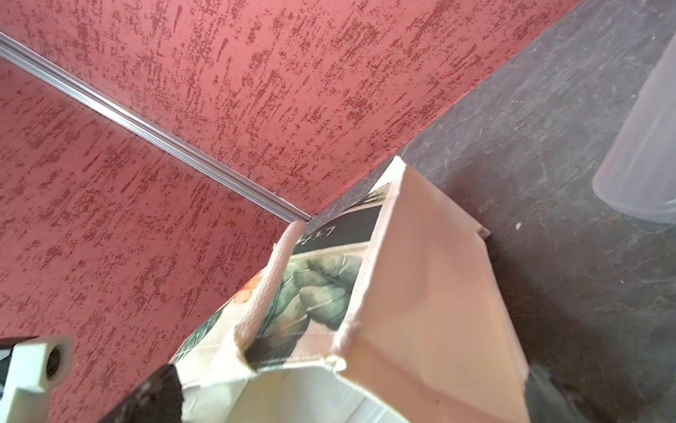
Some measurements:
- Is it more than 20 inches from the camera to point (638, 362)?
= no
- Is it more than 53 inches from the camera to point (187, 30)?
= no
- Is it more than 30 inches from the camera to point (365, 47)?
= no
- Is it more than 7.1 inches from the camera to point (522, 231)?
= yes
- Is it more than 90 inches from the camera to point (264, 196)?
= no
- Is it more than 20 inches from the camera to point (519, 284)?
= no
